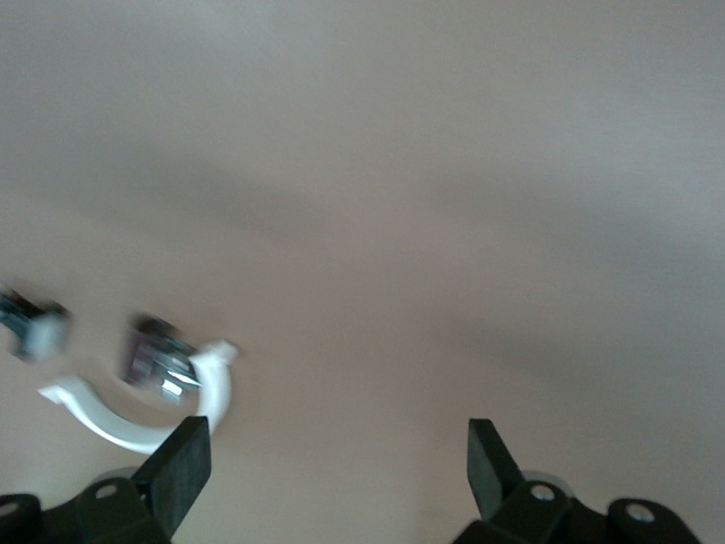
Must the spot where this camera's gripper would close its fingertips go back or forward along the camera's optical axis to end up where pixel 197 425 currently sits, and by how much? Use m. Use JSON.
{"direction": "back", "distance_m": 0.023}

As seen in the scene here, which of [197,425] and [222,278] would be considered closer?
[197,425]

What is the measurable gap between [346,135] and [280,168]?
5.8cm

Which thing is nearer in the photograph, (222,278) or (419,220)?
(419,220)

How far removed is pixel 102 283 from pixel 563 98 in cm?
41.1

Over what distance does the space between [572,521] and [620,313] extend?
300 mm

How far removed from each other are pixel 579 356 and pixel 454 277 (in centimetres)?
12.8

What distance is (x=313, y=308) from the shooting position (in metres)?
0.382

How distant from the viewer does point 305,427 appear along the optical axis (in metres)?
0.430

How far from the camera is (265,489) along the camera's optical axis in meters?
0.466

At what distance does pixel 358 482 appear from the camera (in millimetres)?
448

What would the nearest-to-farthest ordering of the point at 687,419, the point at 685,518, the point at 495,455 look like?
the point at 495,455, the point at 687,419, the point at 685,518

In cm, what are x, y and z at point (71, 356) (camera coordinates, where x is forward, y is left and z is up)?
(43.1, 29.1, -7.9)

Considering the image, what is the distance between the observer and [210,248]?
1.223 feet

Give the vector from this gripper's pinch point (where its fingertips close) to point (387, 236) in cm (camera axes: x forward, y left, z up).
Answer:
(18.7, -2.8, 9.5)

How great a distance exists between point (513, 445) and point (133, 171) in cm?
41.4

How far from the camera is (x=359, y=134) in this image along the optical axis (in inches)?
12.84

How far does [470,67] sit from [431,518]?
0.426 m

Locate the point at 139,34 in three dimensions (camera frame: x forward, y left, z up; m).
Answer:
(0.318, 0.166, 0.177)

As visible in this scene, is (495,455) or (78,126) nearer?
(495,455)

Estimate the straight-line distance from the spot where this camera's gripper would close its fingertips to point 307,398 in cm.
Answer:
26.2

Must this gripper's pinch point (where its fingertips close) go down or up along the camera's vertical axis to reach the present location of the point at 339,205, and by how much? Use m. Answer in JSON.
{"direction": "up", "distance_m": 0.118}

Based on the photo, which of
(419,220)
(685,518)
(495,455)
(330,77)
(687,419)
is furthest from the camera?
(685,518)

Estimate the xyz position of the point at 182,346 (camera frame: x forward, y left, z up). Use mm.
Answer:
(408, 171, -65)

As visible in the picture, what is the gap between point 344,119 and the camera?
0.324 metres

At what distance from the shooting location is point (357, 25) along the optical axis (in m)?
0.301

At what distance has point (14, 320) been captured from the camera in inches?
15.78
